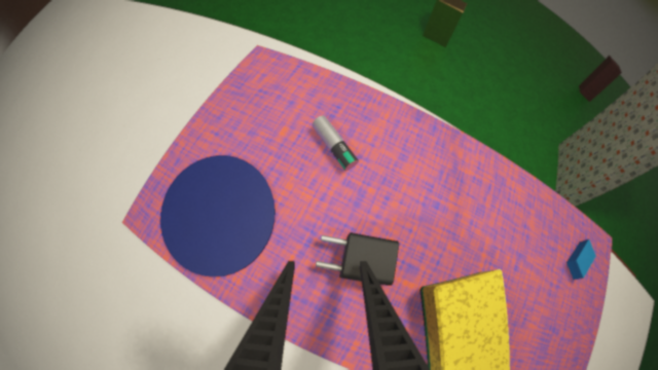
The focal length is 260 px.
the camera and the spot at x=309, y=60 more than 600 millimetres apart?
a) Yes b) No
b
the camera and the battery @ x=334, y=143 more than 90 millimetres apart?
a) Yes b) No
a
the camera and the sponge @ x=467, y=323 more than 300 millimetres apart?
a) Yes b) No
b
